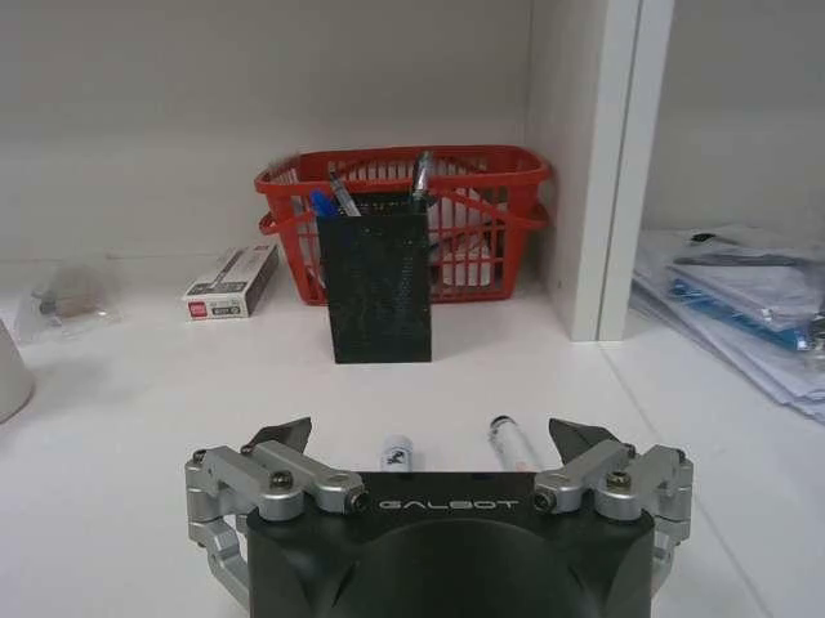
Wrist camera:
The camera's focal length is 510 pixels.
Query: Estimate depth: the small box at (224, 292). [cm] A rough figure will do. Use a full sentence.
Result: The small box at (224, 292) has a depth from the camera of 45 centimeters.
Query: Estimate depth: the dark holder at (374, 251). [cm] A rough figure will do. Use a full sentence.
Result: The dark holder at (374, 251) has a depth from the camera of 33 centimeters.
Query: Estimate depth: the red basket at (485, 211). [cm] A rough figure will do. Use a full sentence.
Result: The red basket at (485, 211) has a depth from the camera of 39 centimeters.
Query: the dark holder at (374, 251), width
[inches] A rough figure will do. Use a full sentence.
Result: The real-world width of the dark holder at (374, 251) is close to 3 inches.
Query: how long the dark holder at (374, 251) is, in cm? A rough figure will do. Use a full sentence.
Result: Based on the photo, the length of the dark holder at (374, 251) is estimated at 13 centimeters.
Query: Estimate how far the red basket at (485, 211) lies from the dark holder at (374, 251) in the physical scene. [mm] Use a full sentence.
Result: A straight line from the dark holder at (374, 251) to the red basket at (485, 211) would be 109 millimeters long.
